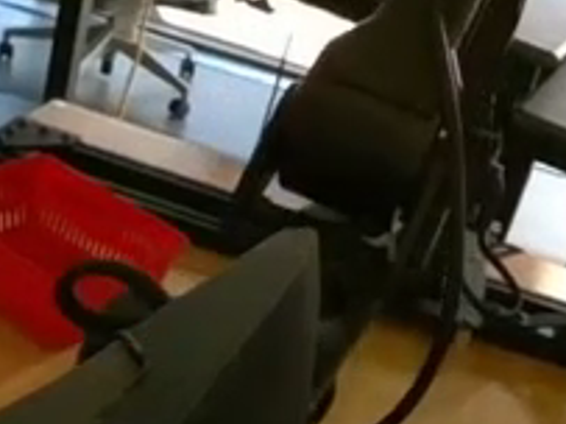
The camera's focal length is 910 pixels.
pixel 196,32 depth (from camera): 356.9 centimetres
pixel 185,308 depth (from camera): 8.4 centimetres
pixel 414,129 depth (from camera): 38.2 centimetres
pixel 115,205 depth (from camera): 70.7 centimetres
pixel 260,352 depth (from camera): 8.1 centimetres
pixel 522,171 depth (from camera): 114.0 centimetres
